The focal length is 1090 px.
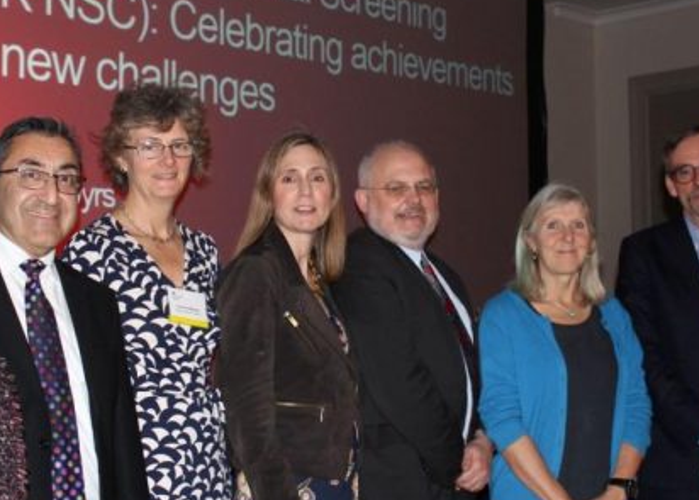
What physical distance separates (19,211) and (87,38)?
1573mm

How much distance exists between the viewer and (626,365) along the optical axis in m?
3.28

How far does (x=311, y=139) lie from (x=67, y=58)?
3.49 feet

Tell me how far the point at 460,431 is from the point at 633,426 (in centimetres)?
58

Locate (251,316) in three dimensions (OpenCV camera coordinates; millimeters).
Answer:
(-242, 164, 2698)

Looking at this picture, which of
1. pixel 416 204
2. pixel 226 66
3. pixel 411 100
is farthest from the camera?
pixel 411 100

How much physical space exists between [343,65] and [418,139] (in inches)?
21.5

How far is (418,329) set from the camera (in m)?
3.08

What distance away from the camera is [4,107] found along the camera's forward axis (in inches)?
134

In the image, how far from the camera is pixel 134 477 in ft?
7.51

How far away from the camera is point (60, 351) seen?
2155 mm

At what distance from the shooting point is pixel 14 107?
3.43m

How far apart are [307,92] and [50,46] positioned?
3.87 feet

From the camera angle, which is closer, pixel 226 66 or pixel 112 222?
pixel 112 222

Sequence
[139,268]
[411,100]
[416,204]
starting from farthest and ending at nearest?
1. [411,100]
2. [416,204]
3. [139,268]

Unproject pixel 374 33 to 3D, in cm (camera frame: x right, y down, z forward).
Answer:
(10, -93, 470)

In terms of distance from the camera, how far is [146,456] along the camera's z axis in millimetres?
2554

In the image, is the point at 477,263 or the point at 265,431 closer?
the point at 265,431

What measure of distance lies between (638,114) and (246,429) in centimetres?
596

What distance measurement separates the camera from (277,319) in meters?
2.76

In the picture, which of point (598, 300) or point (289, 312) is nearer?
point (289, 312)

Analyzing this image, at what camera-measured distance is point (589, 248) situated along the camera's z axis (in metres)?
3.27

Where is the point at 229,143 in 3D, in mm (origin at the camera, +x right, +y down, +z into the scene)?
(-446, -399, 4057)
